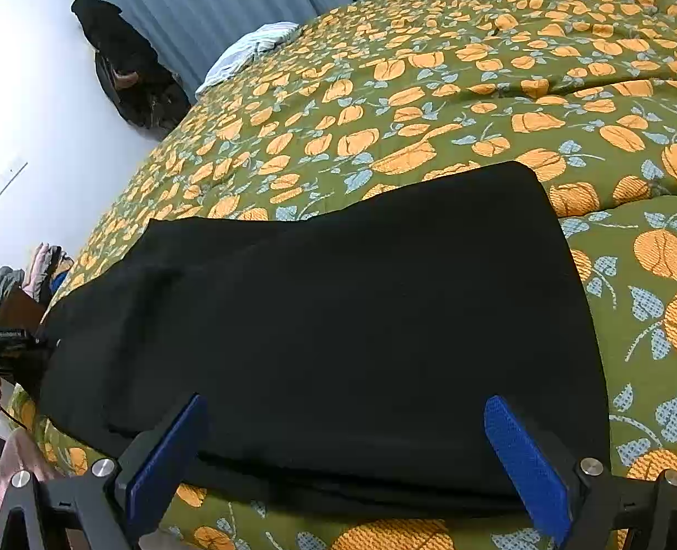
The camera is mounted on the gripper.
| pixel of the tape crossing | Not in view. |
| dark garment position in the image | (130, 67) |
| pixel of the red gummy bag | No red gummy bag in view. |
